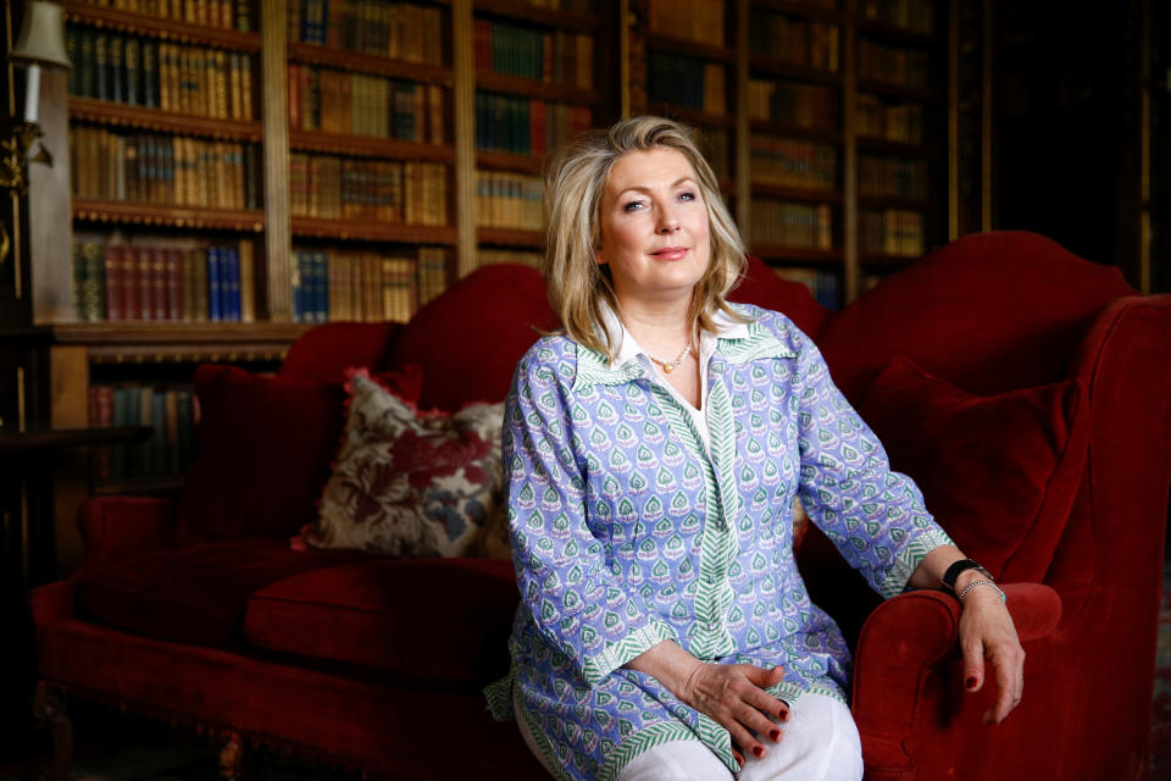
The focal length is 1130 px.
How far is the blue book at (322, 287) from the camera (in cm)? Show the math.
Edges: (320, 253), (323, 322)
True size ~ 23.2 cm
Size in pixels = sqrt((323 - 320)**2 + (322 - 253)**2) = 69 px
Depth = focal length * true size / size in pixels = 1130 * 23.2 / 69 = 379.9 cm
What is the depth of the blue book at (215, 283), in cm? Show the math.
Edges: (215, 246), (217, 321)
True size ~ 24.3 cm
Size in pixels = sqrt((217 - 215)**2 + (321 - 246)**2) = 75 px
Depth = focal length * true size / size in pixels = 1130 * 24.3 / 75 = 366.1 cm
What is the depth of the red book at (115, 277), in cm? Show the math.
Edges: (114, 243), (116, 321)
True size ~ 23.6 cm
Size in pixels = sqrt((116 - 114)**2 + (321 - 243)**2) = 78 px
Depth = focal length * true size / size in pixels = 1130 * 23.6 / 78 = 341.9 cm
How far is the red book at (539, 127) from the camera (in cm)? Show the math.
Edges: (538, 100), (537, 155)
True size ~ 20.7 cm
Size in pixels = sqrt((538 - 537)**2 + (155 - 100)**2) = 55 px
Depth = focal length * true size / size in pixels = 1130 * 20.7 / 55 = 425.3 cm
